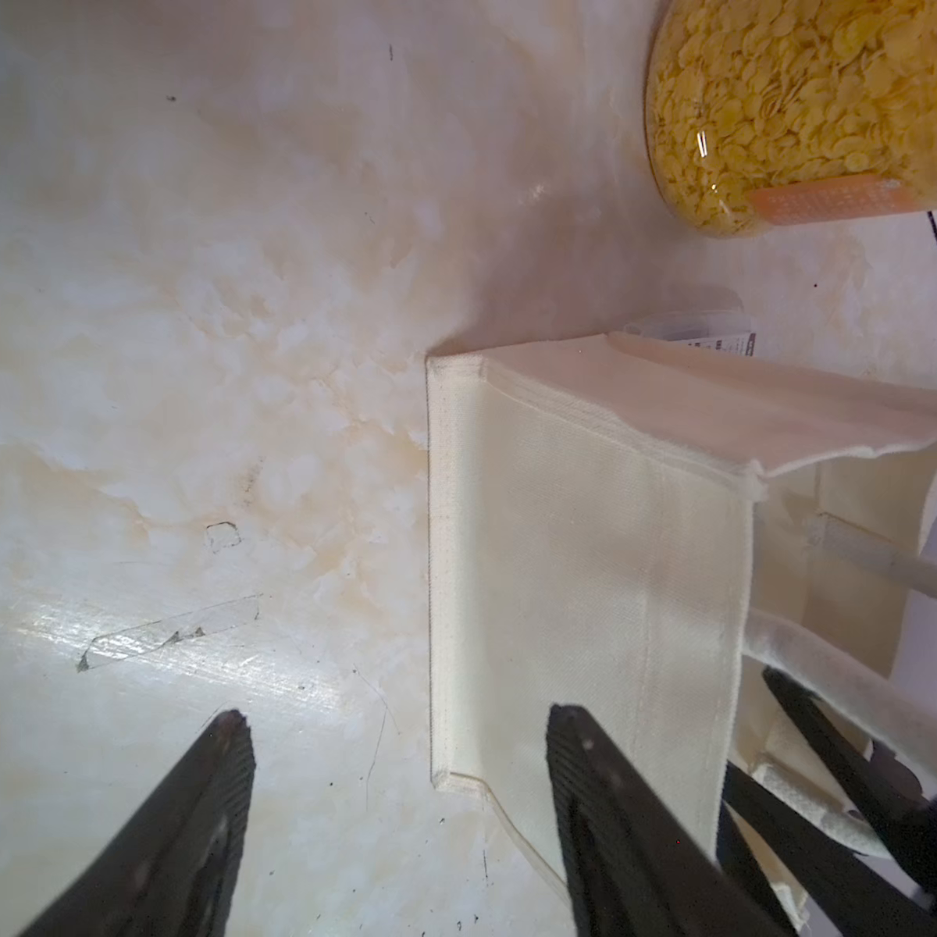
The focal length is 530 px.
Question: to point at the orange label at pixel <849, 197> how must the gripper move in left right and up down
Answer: 8.3 inches right; 3.0 inches up.

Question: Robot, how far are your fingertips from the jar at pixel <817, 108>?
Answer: Approximately 11.3 inches.

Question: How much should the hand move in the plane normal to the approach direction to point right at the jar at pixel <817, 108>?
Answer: 7.1 inches right; 4.3 inches up.

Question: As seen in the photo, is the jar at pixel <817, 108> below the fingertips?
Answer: No.

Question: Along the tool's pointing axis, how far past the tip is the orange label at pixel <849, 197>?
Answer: Approximately 7.9 inches.

